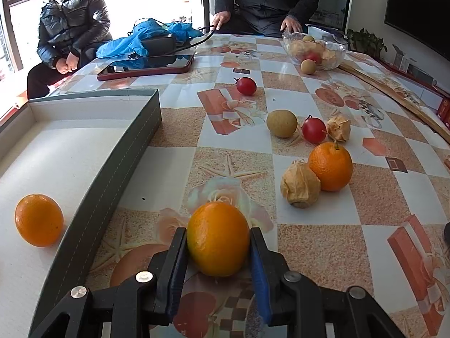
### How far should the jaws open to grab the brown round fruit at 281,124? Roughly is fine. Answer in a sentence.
The width across the brown round fruit at 281,124 works out to 3 centimeters.

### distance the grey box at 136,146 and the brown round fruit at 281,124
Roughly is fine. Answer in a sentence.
Taking depth into account, the grey box at 136,146 and the brown round fruit at 281,124 are 12 centimeters apart.

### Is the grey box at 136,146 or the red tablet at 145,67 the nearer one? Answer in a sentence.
Between the grey box at 136,146 and the red tablet at 145,67, the one closer to the camera is the grey box.

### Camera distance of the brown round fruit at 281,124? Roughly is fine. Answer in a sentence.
The range from the camera to the brown round fruit at 281,124 is 18 centimeters.

